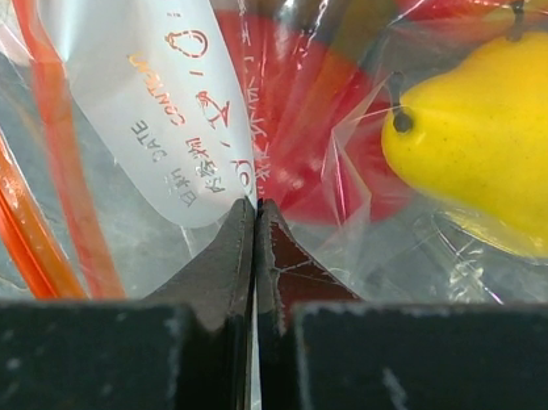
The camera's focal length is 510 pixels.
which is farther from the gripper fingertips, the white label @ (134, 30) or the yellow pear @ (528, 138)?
yellow pear
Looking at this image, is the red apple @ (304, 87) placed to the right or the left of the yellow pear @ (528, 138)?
left
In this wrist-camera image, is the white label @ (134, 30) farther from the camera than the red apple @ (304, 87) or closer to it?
closer
